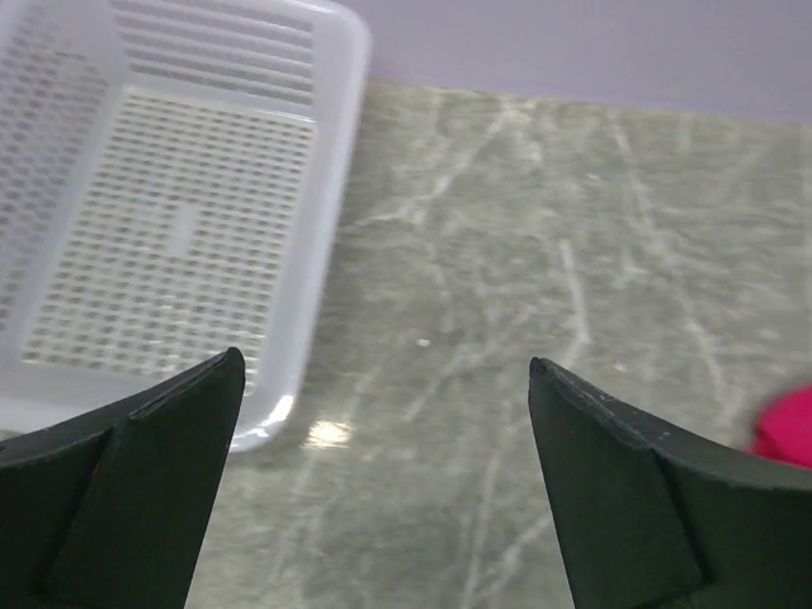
How far must you still advance to be level with the red fabric at [784, 425]? I need it in mm. Leave out the unit. 105
how far forward must the claw go to be level with the white basket at [179, 132]
I need it in mm. Leave out the unit. 329
The gripper must shift which way to line up with the white basket at [179, 132], left or right? left
Is the red fabric at [784, 425] on the gripper's right or left side? right
